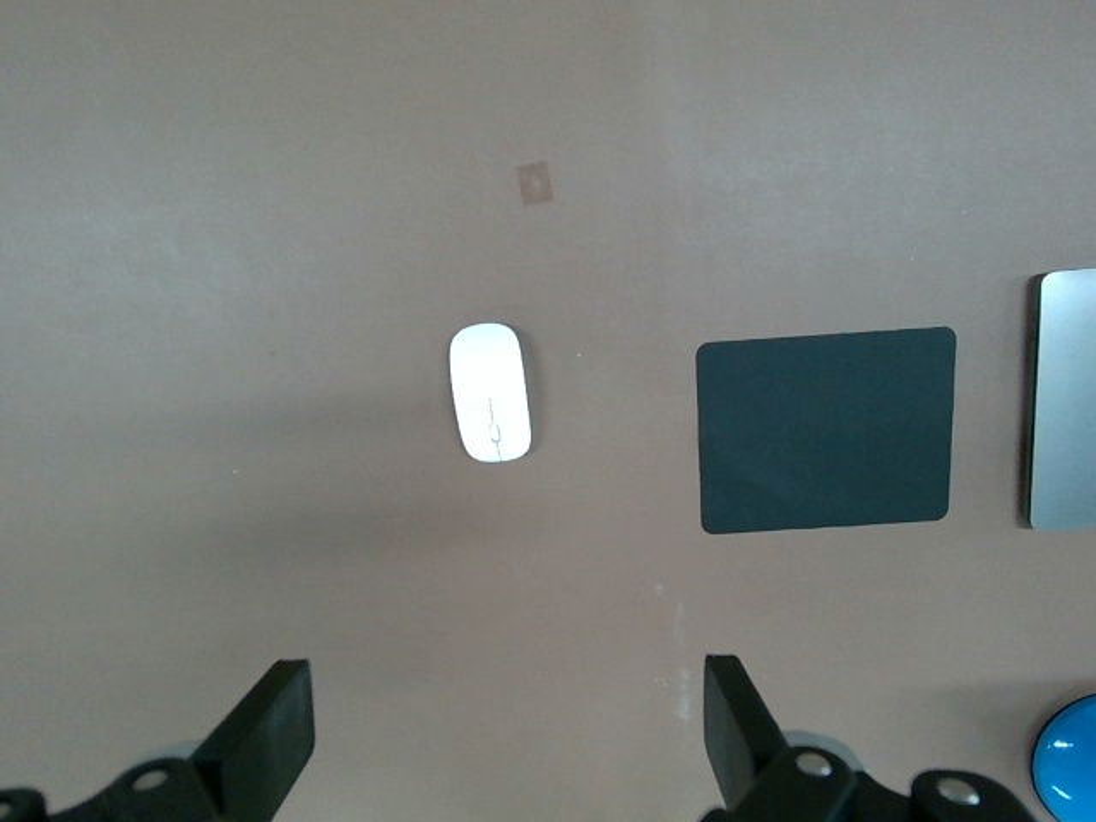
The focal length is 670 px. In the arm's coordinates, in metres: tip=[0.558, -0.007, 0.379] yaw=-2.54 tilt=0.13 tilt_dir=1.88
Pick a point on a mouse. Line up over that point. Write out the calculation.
Mouse: pixel (485, 350)
Where the gripper would land: (558, 394)
Gap right in the picture: about -0.057 m
Gap up in the picture: about 0.038 m
Picture right, in the arm's axes = (cos(yaw), sin(yaw)) = (cos(-2.54), sin(-2.54)) = (-0.824, -0.566)
Picture up, in the arm's axes = (-sin(yaw), cos(yaw)) = (0.566, -0.824)
Move = gap right * picture right + gap up * picture up = -0.057 * (-0.824, -0.566) + 0.038 * (0.566, -0.824) = (0.068, 0.001) m
Goal = tip + move = (0.558, -0.007) + (0.068, 0.001) = (0.626, -0.006) m
Length of the move = sqrt(0.068^2 + 0.001^2) = 0.068 m
Lined up already (within 0.02 m)? 0.068 >= 0.02, so no
